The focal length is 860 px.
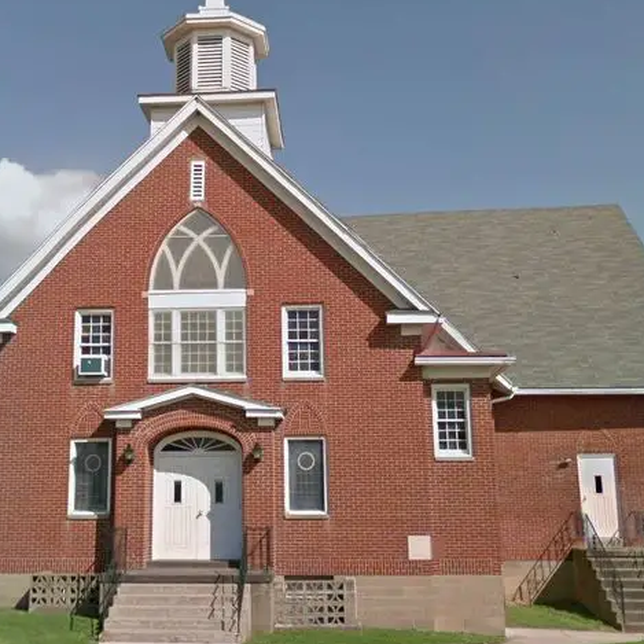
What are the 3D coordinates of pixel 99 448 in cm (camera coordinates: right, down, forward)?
(-473, 268, 1836)

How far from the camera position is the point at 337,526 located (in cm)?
1763

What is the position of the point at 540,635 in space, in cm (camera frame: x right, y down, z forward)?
(445, 637, 1781)

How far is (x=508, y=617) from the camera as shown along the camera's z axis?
1960 centimetres

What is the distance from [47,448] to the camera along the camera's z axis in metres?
18.3

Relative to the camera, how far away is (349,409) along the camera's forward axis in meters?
18.0

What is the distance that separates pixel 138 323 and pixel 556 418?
35.8ft

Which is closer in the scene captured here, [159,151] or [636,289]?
[159,151]

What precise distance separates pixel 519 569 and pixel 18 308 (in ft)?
44.7

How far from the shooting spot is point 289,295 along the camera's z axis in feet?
60.9

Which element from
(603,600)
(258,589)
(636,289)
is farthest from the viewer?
(636,289)

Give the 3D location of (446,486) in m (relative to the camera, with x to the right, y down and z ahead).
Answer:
(2.59, 3.41, 18.00)

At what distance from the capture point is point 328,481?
58.4 ft

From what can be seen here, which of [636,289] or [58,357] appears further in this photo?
[636,289]

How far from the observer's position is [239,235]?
61.9ft

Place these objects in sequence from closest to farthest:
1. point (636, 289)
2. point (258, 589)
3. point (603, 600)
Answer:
point (258, 589) → point (603, 600) → point (636, 289)

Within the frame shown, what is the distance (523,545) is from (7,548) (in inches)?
482

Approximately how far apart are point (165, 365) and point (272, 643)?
6.32 metres

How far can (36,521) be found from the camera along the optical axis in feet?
59.4

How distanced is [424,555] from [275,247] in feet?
23.4

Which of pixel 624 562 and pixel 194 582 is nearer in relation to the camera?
pixel 194 582

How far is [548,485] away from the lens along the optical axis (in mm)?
22059

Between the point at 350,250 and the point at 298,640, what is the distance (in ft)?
25.8
